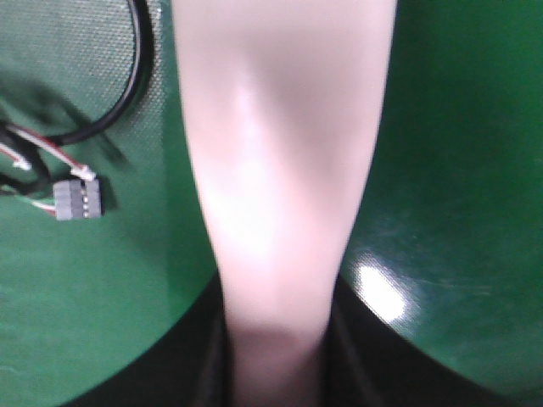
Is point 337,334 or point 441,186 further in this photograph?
point 441,186

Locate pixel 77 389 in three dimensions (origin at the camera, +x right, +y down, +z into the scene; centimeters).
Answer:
(-9.2, 9.4, 19.8)

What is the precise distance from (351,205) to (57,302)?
14.4cm

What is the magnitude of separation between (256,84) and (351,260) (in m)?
0.115

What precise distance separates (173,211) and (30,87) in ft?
0.206

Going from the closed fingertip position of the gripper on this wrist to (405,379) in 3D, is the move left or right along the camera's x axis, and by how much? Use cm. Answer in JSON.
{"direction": "right", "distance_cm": 2.0}

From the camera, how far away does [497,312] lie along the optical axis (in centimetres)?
19.1

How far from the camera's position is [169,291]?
17.7 cm

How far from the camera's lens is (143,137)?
14.8cm

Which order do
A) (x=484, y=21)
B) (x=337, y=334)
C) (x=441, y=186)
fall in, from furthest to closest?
(x=441, y=186) → (x=484, y=21) → (x=337, y=334)

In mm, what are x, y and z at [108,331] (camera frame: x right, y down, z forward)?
(-72, 62, 184)

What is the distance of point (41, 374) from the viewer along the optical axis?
0.192m

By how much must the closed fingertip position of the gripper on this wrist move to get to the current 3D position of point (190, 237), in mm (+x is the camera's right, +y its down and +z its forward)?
(-33, -11, 46)

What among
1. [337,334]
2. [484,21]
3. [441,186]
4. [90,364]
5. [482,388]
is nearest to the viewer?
[482,388]

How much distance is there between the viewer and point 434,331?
0.637ft

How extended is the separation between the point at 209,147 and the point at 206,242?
89 mm

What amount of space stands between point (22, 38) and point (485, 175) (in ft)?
0.550

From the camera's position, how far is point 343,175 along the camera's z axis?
0.085m

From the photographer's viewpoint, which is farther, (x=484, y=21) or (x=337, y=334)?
(x=484, y=21)

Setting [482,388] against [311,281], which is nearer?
[482,388]

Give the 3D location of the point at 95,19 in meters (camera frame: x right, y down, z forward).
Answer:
(-0.055, -0.053, 0.131)

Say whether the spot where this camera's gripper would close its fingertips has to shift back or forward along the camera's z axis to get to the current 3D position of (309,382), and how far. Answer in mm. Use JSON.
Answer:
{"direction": "back", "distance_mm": 23}

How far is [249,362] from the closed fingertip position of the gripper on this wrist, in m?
0.027

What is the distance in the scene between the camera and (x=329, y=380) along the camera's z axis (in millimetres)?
94

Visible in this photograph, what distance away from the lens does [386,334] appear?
80 mm

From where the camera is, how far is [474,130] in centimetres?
15.3

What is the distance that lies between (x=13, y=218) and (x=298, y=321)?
0.124m
